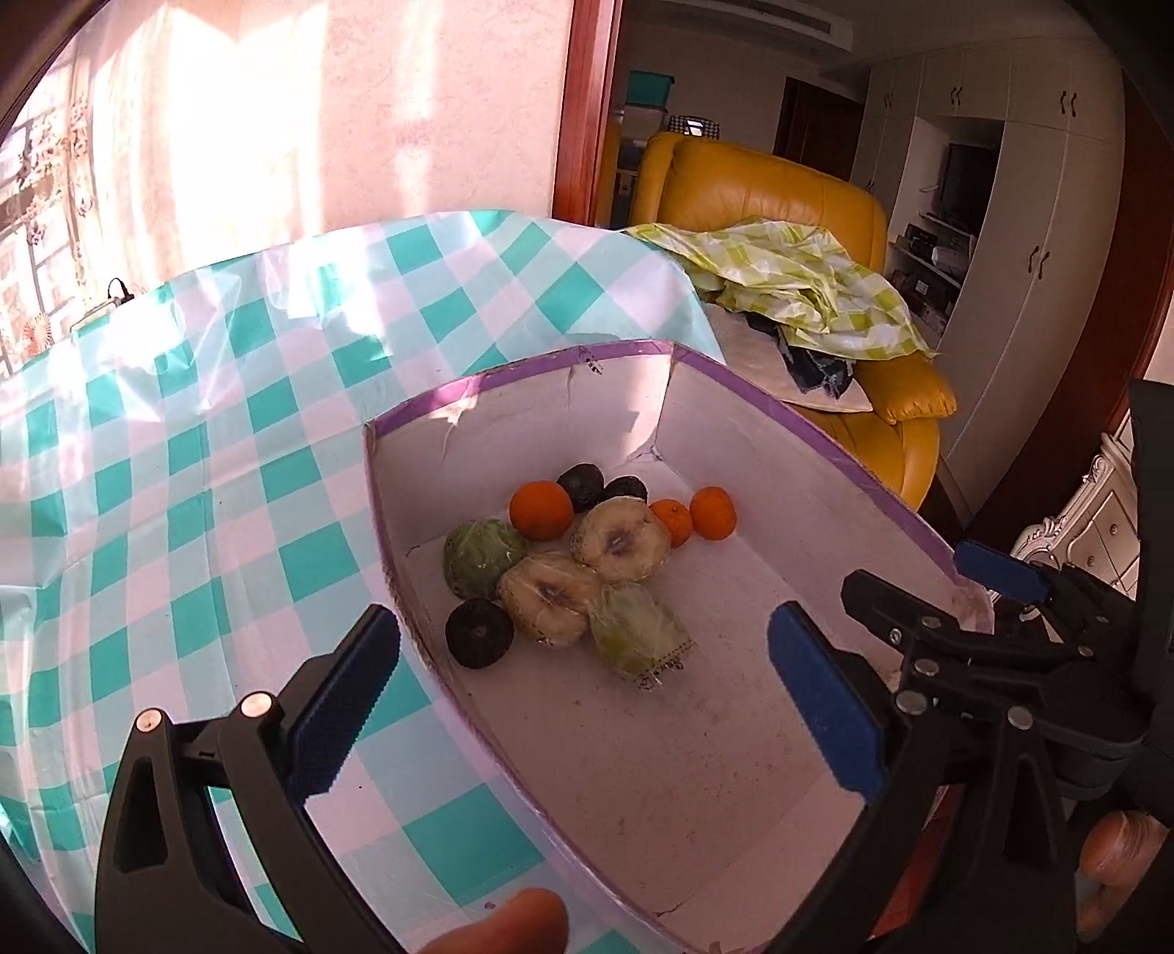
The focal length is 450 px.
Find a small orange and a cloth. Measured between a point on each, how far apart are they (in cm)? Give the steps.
Small orange: at (715, 518), depth ≈ 32.3 cm
Cloth: at (789, 273), depth ≈ 91.3 cm
Offset across the image ≈ 65.0 cm
Depth offset = 91.3 - 32.3 = 59.0 cm
Straight-line distance = √(offset across the image² + depth offset²) = √(65.0² + 59.0²) = 87.8 cm
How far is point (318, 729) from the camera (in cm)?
6.4
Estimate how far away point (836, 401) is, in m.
0.889
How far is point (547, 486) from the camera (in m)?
0.309
